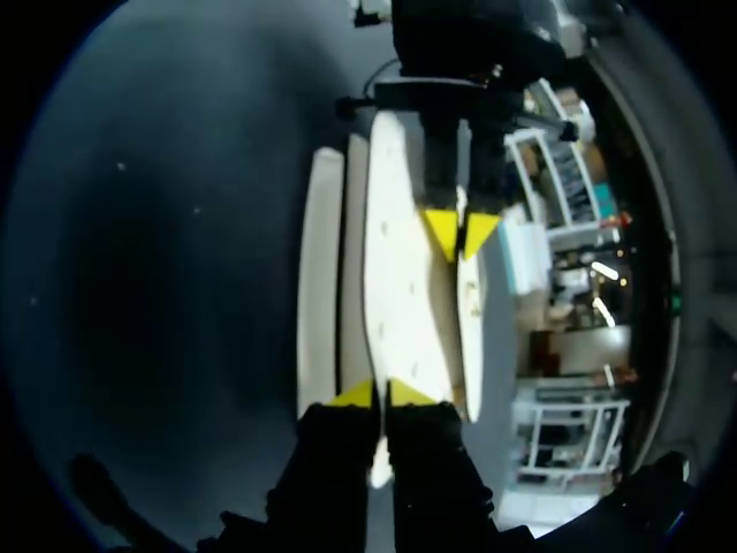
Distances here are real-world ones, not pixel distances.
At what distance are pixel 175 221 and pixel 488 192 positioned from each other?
0.17m

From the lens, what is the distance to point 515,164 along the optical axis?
2.41 m

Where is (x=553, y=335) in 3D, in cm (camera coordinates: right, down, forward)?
(329.2, 92.2, 377.5)

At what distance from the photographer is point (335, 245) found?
0.15m

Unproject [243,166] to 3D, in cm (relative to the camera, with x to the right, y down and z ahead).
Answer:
(-7.7, -6.8, 11.1)

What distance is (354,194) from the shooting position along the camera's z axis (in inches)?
6.47

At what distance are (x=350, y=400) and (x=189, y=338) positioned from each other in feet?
0.26

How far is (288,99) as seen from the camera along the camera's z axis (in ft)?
0.44

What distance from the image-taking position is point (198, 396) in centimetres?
8.2

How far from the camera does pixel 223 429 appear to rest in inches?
3.43

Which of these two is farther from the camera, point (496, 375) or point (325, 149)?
point (496, 375)

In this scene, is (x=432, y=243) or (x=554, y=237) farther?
(x=554, y=237)

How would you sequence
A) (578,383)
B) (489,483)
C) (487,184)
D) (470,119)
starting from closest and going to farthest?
(470,119)
(487,184)
(489,483)
(578,383)

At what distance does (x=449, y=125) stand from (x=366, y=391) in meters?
0.14

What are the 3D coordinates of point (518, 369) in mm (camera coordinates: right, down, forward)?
(2322, 1375, 3496)

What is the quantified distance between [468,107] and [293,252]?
0.419ft

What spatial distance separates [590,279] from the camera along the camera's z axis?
3102 millimetres

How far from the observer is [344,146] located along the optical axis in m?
0.17

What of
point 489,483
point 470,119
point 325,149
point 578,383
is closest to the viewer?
point 470,119

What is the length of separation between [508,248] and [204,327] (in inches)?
70.74

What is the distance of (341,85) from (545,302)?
15.890ft

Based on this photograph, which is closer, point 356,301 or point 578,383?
point 356,301

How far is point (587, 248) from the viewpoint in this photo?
214.5 centimetres
